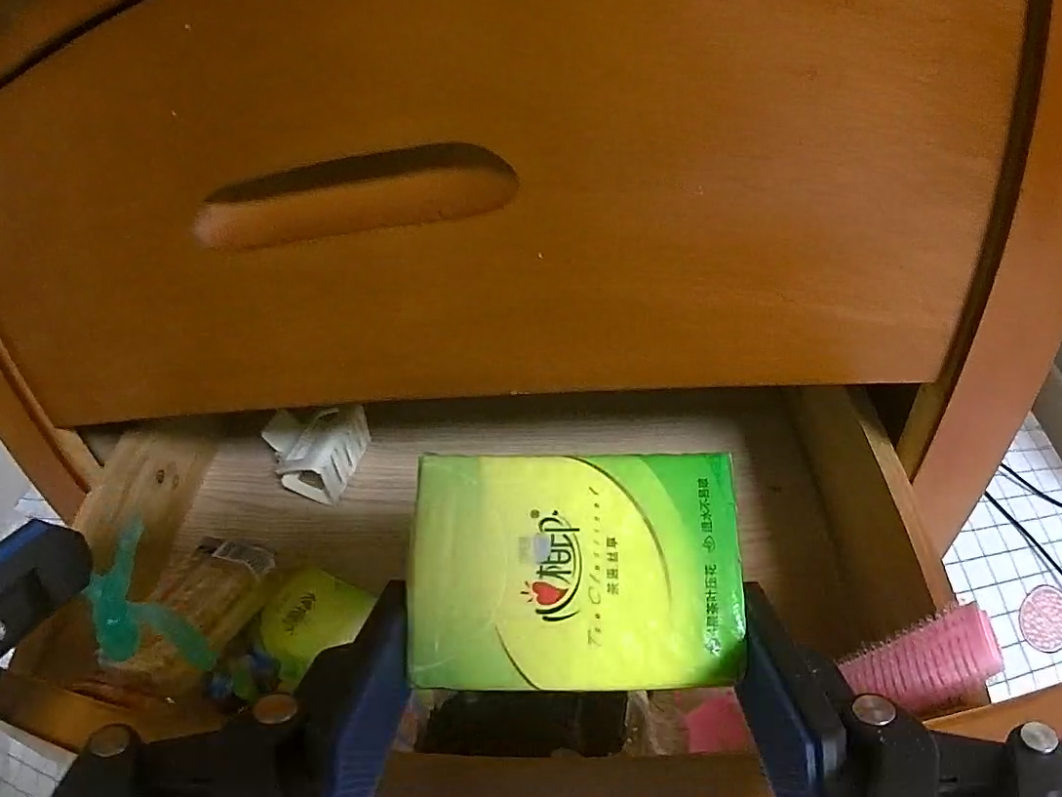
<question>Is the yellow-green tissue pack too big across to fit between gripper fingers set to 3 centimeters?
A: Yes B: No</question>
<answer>A</answer>
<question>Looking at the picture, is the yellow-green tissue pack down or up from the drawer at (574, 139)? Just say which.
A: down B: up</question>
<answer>A</answer>
